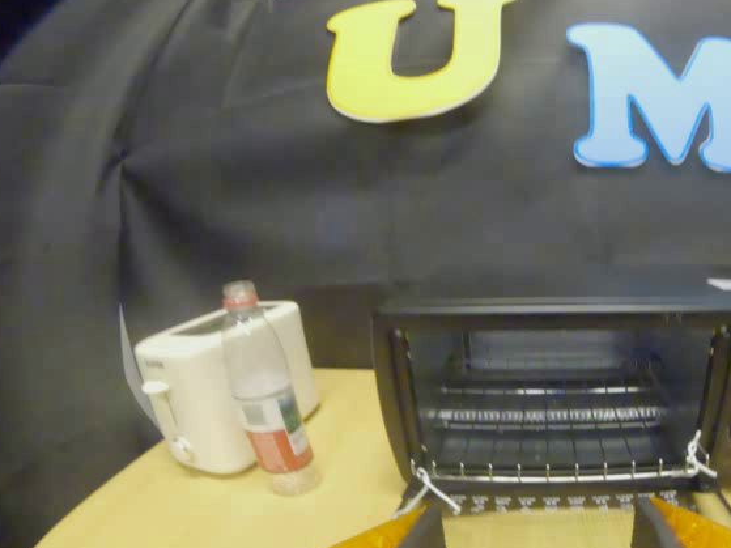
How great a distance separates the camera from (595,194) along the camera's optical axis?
1.815ft

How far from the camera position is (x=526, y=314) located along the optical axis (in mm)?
279

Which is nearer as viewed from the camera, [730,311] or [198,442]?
[730,311]

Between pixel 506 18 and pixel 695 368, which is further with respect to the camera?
pixel 506 18

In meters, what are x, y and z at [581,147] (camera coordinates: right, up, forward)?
(0.309, 0.233, 0.555)

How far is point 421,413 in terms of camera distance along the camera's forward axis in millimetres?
354

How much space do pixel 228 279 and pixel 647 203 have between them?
0.76 metres

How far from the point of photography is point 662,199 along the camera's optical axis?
1.679 feet

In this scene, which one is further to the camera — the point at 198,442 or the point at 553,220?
the point at 553,220

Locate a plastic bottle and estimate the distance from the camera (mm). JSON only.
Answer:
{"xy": [263, 395], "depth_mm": 374}

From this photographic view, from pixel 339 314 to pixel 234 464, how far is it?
36.1 centimetres

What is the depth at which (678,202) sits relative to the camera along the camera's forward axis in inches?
19.75

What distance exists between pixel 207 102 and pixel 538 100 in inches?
25.64

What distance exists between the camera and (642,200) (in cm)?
52.5

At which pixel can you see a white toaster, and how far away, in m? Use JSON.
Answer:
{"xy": [211, 382], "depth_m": 0.422}

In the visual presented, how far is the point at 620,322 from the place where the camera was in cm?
25.2

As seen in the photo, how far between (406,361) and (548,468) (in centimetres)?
17.6

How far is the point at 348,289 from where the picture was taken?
71.5 centimetres

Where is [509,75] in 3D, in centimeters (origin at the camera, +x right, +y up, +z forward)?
(19.7, 37.5, 58.6)

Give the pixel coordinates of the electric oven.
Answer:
[587,395]
